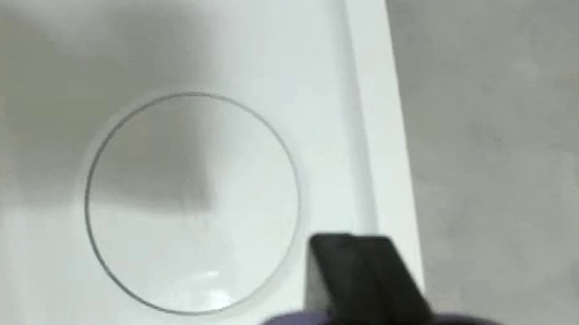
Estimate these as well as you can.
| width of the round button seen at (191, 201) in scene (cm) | 4.9 |
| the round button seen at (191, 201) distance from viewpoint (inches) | 8.3 |
